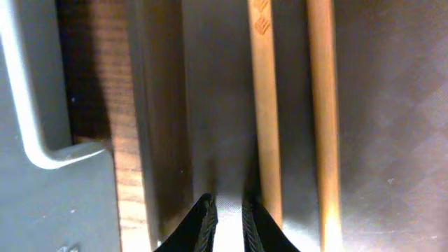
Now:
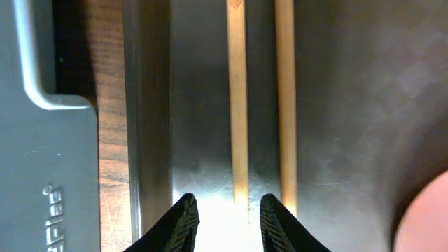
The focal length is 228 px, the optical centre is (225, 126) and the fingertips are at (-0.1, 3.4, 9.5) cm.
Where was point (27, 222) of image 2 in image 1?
out of view
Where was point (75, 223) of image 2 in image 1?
out of view
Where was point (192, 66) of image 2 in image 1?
[212, 102]
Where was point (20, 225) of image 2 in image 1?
out of view
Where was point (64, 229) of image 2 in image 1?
out of view
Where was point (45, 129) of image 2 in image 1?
[53, 189]
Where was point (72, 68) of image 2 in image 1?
[85, 108]
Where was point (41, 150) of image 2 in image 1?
[51, 213]
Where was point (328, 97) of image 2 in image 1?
[379, 132]
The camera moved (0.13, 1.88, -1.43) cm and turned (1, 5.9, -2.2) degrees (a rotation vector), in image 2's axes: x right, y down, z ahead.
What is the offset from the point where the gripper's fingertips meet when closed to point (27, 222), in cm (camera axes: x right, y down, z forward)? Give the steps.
In image 1: out of view, so can't triangulate
Estimated depth ≈ 7.9 cm
Right of the camera = (x - centre x) × depth / focal length = (27 - 225) × 7.9 / 228 = -6.9 cm
Down from the camera = (y - centre y) × depth / focal length = (222 - 126) × 7.9 / 228 = 3.3 cm
From the fingertips = (right, down, depth) - fingertips = (-6.9, 3.3, 7.9) - (-0.1, 3.4, 9.5) = (-6.8, -0.1, -1.6) cm
Would closing now pinch that exact spot? no
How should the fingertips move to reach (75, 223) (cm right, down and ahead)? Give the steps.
In image 1: out of view, so can't triangulate
Estimated depth ≈ 10.3 cm
Right of the camera ≈ -6.9 cm
Down from the camera ≈ 4.5 cm
From the fingertips = (right, down, depth) - fingertips = (-6.9, 4.5, 10.3) - (-0.1, 3.4, 9.5) = (-6.8, 1.1, 0.8) cm
Would closing now pinch that exact spot? no
